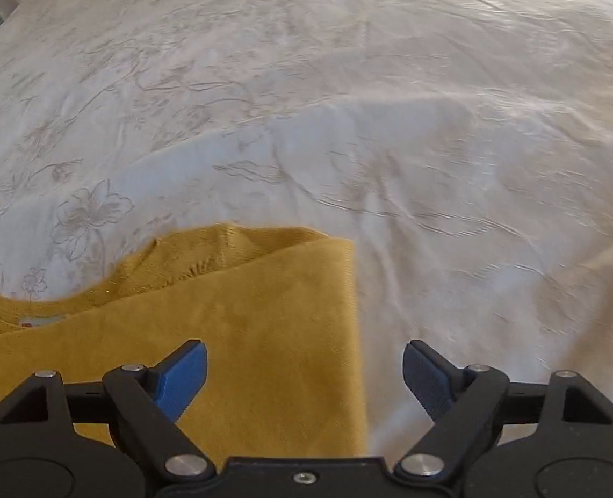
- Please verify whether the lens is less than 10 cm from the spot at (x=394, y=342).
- no
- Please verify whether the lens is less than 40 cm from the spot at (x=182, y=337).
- yes
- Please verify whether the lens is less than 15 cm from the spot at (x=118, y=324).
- no
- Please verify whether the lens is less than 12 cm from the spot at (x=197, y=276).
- no
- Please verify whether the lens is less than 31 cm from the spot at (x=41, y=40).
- no
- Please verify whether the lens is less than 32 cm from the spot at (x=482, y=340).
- yes
